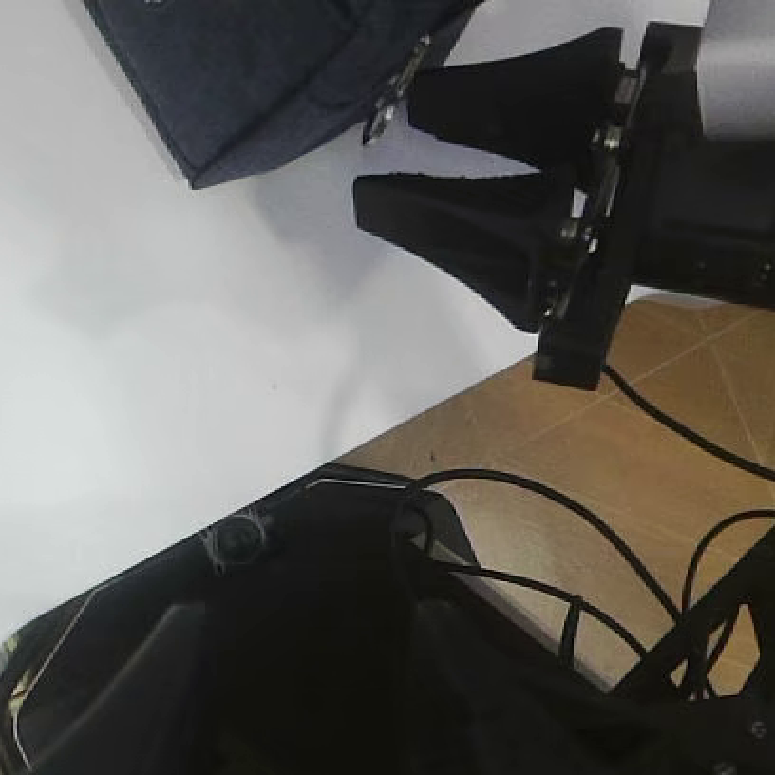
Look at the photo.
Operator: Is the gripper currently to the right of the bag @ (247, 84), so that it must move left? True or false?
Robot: True
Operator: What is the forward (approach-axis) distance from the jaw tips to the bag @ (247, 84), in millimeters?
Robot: 215
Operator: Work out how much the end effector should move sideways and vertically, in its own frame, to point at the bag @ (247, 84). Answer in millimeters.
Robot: left by 20, up by 70
